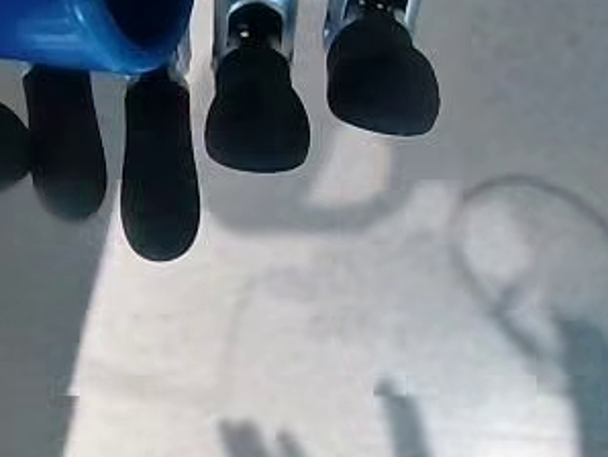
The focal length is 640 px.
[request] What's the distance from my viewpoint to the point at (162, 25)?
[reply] 10.5 centimeters from the camera.
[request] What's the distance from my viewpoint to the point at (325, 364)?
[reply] 46.2 centimeters from the camera.
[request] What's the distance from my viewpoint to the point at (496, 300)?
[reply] 44.7 centimeters from the camera.
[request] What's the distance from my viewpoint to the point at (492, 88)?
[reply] 46.9 centimeters from the camera.
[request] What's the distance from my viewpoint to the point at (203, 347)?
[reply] 48.1 centimeters from the camera.
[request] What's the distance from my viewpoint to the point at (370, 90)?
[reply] 11.9 centimeters from the camera.
